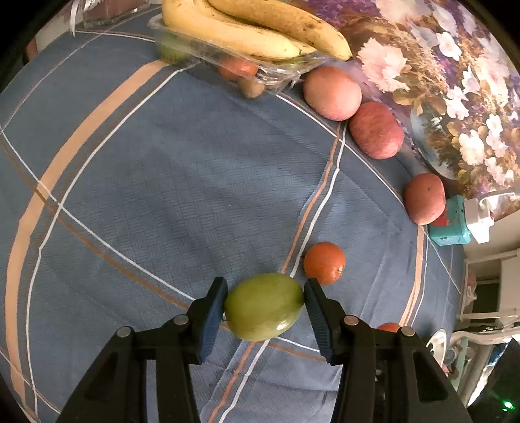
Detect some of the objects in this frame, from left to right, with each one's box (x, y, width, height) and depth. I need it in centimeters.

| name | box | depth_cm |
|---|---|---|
| red potato | [217, 56, 41, 26] | 14.3 |
| brown round fruit | [303, 242, 42, 43] | 14.8 |
| red potato | [304, 66, 58, 55] | 17.6 |
| red potato | [349, 102, 55, 57] | 19.4 |
| red potato | [403, 173, 43, 52] | 21.5 |

